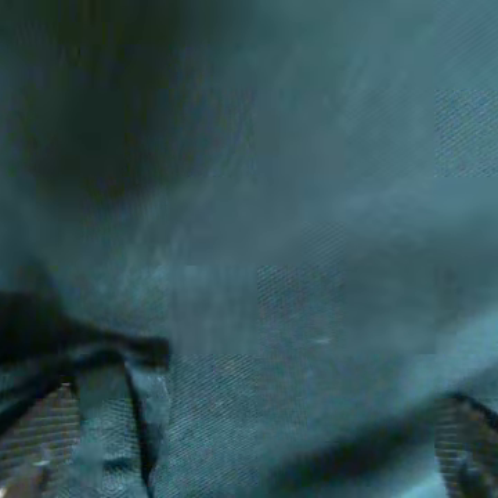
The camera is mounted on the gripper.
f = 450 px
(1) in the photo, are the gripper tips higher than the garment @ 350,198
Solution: no
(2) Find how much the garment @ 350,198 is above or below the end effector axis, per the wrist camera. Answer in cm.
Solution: up by 4.3
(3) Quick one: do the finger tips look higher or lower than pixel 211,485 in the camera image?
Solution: higher
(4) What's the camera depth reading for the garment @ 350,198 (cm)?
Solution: 8.8
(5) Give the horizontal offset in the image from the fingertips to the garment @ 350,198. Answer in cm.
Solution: right by 1.9
